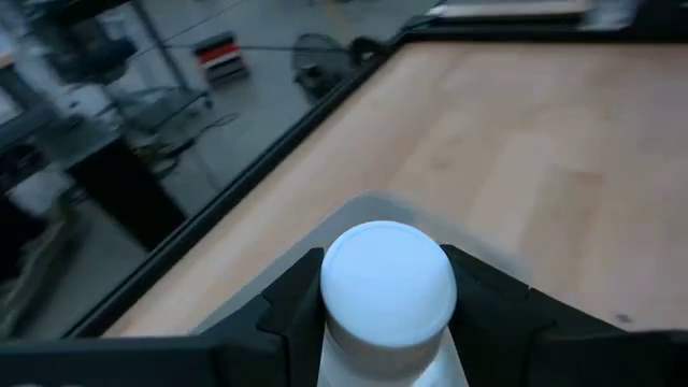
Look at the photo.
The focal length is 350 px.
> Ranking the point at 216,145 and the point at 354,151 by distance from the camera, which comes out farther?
The point at 216,145.
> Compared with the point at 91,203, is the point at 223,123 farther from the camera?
Yes.
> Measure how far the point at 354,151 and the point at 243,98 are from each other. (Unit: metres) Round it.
2.5 m.
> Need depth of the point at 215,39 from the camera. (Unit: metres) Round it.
2.9 m.
